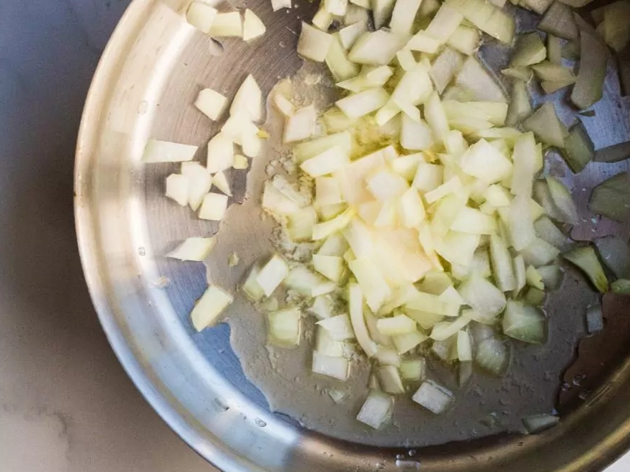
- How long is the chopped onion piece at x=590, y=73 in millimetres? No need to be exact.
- ~33 millimetres.
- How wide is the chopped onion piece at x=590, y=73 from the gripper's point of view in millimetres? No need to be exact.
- ~11 millimetres.
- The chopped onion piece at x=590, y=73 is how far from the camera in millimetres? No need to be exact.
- ~560 millimetres.
